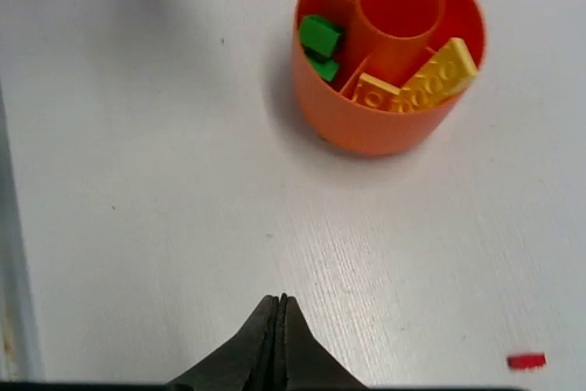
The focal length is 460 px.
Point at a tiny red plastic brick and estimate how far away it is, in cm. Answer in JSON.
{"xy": [527, 362], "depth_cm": 37.7}
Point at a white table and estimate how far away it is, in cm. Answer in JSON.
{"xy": [135, 204], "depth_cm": 39.7}
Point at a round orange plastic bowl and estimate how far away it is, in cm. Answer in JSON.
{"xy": [375, 133], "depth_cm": 35.5}
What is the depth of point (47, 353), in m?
0.365
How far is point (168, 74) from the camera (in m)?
0.427
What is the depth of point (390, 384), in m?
0.378
